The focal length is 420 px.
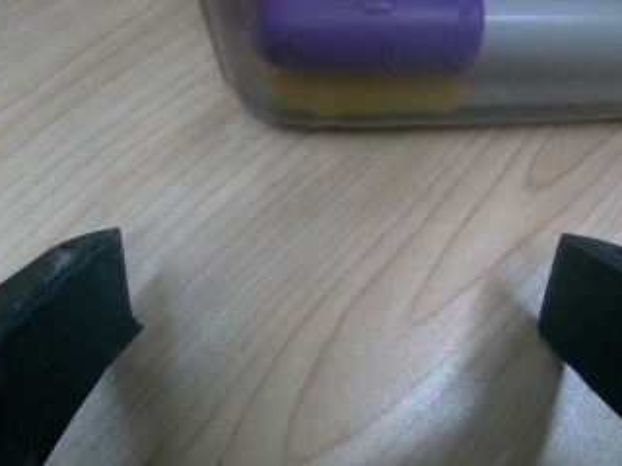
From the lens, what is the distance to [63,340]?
0.065 metres

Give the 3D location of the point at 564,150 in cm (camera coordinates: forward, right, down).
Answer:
(12.2, 7.2, -2.3)

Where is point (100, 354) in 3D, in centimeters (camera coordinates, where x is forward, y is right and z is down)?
(7.5, -3.8, 2.2)

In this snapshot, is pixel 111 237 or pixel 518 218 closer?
pixel 111 237

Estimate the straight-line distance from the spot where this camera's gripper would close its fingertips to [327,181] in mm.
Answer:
21

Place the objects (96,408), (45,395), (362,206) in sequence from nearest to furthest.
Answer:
(45,395)
(96,408)
(362,206)

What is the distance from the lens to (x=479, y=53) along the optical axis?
0.097 m

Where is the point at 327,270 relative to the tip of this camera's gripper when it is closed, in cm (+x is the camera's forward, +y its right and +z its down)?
(-1.0, -0.1, 0.2)

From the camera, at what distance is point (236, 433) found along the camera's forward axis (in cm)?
8.7

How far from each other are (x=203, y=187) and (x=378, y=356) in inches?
2.41

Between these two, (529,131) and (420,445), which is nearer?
(420,445)

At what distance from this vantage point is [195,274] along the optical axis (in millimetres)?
101

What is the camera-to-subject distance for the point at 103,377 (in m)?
0.091

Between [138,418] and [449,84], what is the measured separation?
10.5cm

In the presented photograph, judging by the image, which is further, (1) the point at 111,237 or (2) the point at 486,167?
(2) the point at 486,167

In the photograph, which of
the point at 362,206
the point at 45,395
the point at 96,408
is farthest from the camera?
the point at 362,206

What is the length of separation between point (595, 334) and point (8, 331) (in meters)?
0.092

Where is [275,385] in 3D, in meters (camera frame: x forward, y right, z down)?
(0.092, -0.008, 0.033)

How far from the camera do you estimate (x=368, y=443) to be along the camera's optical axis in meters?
0.088

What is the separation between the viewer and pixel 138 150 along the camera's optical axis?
0.115 meters

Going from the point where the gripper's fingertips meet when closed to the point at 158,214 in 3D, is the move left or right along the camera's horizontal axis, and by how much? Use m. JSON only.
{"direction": "left", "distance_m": 0.045}

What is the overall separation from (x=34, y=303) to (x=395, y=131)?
9.8 cm

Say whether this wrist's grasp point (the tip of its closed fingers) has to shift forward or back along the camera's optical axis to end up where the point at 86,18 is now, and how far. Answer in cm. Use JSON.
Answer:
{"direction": "forward", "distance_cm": 2.1}

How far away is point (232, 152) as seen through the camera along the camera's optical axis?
116 mm

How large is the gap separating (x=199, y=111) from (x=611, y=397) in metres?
0.115

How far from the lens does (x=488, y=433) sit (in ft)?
0.294

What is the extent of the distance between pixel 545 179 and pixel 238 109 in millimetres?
88
